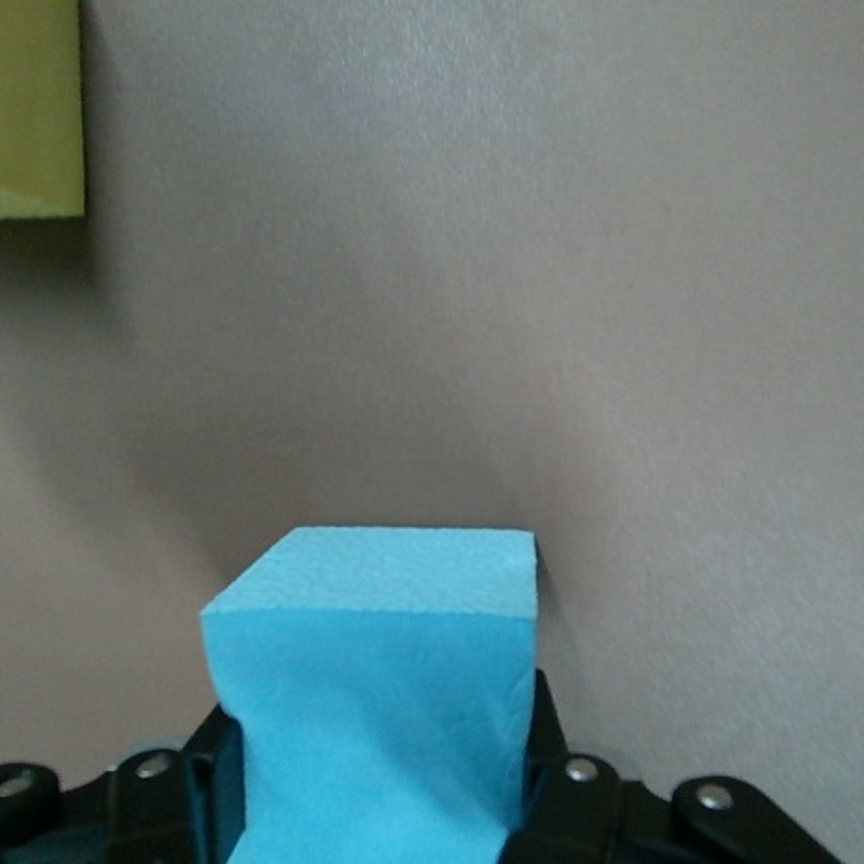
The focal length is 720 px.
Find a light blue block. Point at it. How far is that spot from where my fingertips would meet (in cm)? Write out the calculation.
Where the fingertips would meet: at (392, 727), depth ~ 16.4 cm
Light blue block: at (371, 650), depth ~ 12.2 cm
Forward = object depth - fingertip depth = 12.2 - 16.4 = -4.2 cm
Right of the fingertips ~ -0.1 cm
Down from the fingertips ~ -2.9 cm
Total distance = sqrt(forward**2 + right**2 + down**2) = sqrt((-4.2)**2 + (-0.1)**2 + (-2.9)**2) = 5.1 cm
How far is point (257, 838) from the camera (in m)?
0.131
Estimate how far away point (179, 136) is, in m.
0.176
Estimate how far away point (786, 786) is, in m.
0.178
